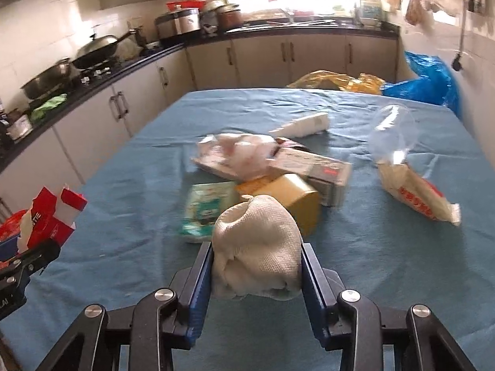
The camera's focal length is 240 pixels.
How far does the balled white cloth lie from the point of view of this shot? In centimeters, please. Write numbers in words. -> eleven centimetres
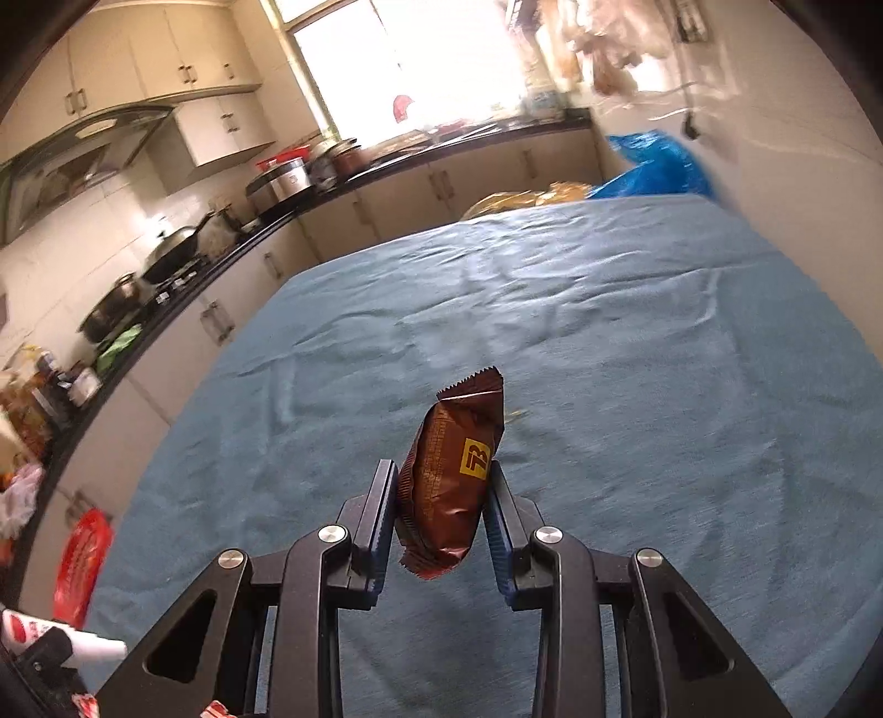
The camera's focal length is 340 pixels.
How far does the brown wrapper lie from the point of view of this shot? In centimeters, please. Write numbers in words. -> ten centimetres
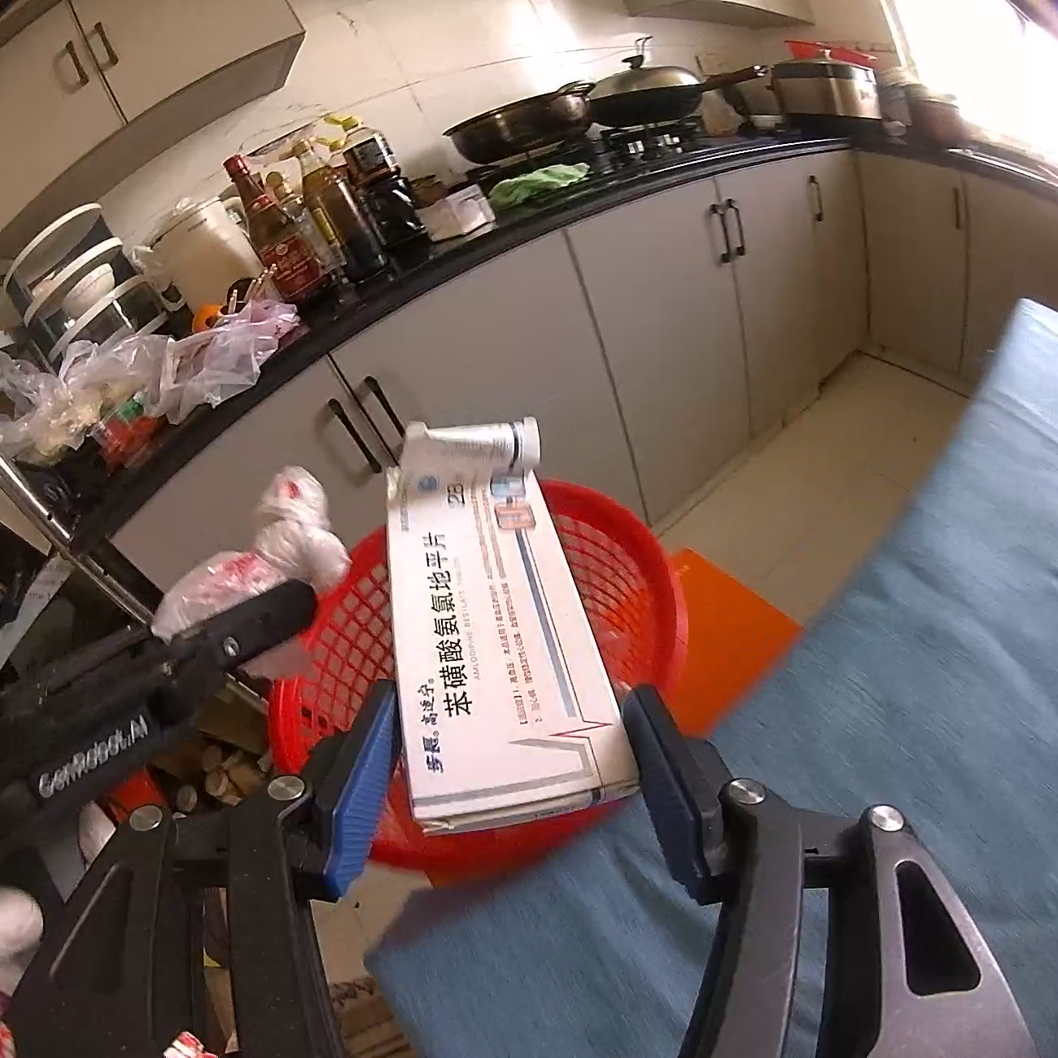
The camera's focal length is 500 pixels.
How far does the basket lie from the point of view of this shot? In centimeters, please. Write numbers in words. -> twenty-three centimetres
